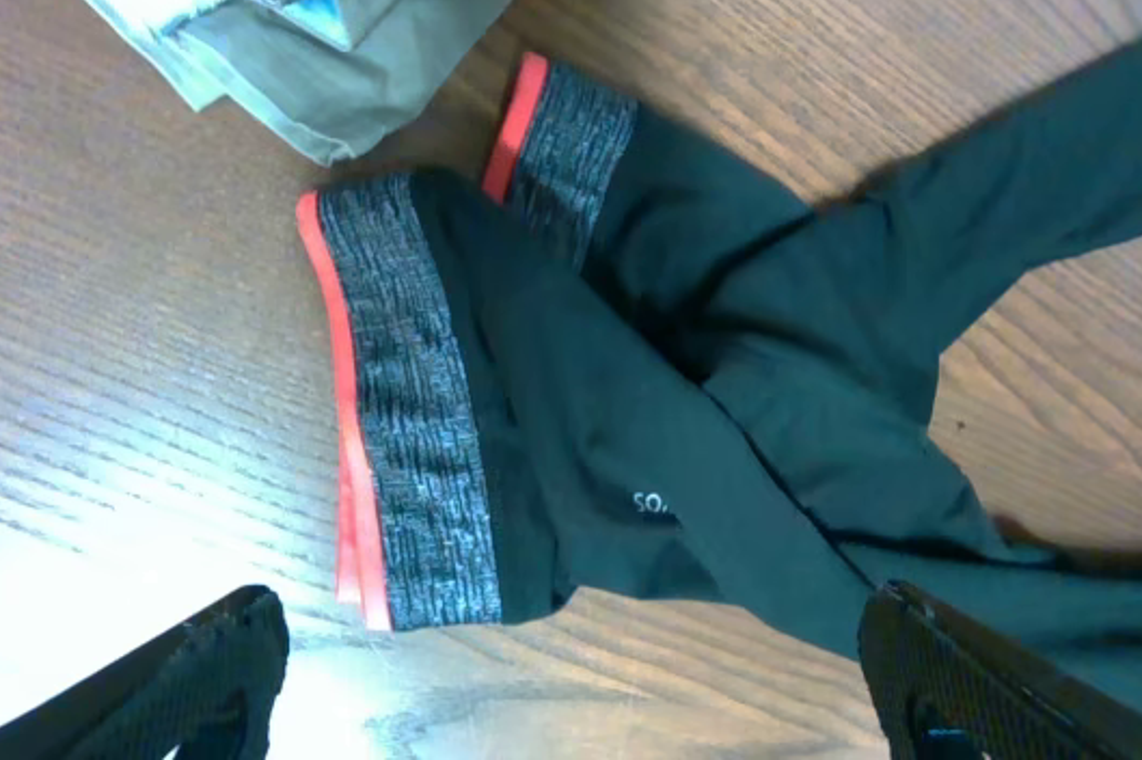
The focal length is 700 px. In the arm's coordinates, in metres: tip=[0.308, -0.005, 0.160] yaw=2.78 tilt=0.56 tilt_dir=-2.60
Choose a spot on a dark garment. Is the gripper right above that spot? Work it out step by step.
Dark garment: at (681, 340)
Going straight down, the gripper lands at: (417, 466)
Error right in the image ≈ 0.102 m
Error up in the image ≈ 0.043 m
Image right, in the arm's axes = (cos(yaw), sin(yaw)) = (cos(2.78), sin(2.78)) = (-0.935, 0.354)
Image up, in the arm's axes = (-sin(yaw), cos(yaw)) = (-0.354, -0.935)
Move = error right × image right + error up × image up = 0.102 × (-0.935, 0.354) + 0.043 × (-0.354, -0.935) = (-0.111, -0.004) m
Target = tip + move = (0.308, -0.005) + (-0.111, -0.004) = (0.197, -0.009) m
Distance to move = √((-0.111)² + (-0.004)²) = 0.111 m
Lined up (within 0.02 m)? 0.111 ≥ 0.02, so no
